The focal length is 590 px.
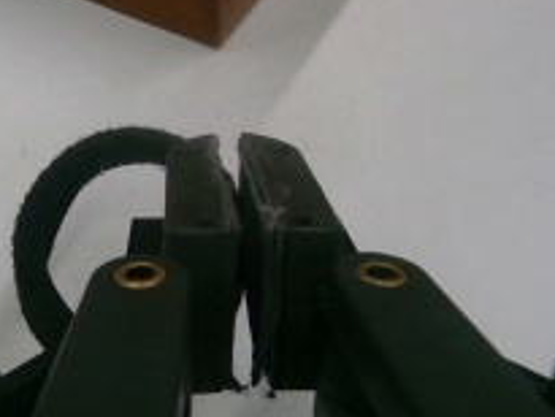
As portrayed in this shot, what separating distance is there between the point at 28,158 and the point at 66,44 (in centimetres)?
4.3

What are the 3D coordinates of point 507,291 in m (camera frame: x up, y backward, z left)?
(-0.020, -0.148, -0.054)

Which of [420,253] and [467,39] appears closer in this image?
[420,253]

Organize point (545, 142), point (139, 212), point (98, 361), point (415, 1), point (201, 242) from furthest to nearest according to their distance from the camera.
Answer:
point (415, 1)
point (545, 142)
point (139, 212)
point (201, 242)
point (98, 361)

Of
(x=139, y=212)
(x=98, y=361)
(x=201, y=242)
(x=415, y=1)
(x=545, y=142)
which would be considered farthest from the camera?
(x=415, y=1)

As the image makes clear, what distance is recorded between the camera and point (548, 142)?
17.4 centimetres

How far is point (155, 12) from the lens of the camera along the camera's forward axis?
0.577 ft

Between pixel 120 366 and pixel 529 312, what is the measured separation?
0.114 m

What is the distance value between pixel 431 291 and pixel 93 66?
0.426 ft

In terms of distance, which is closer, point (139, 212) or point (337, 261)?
point (337, 261)

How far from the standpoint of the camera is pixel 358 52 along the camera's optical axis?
0.183 metres

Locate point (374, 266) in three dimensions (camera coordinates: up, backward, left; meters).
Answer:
(-0.008, -0.082, -0.013)

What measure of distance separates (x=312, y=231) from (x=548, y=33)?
14.8cm

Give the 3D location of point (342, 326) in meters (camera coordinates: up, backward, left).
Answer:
(-0.015, -0.077, -0.008)

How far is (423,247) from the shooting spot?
0.151 m

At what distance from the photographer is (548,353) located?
0.462 ft

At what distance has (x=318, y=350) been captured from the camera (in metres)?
0.088

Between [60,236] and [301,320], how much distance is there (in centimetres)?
7.9

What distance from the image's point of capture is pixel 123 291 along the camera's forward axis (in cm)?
7.3

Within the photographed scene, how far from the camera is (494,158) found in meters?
0.169

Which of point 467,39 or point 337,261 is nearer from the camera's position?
point 337,261

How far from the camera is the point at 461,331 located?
0.232ft
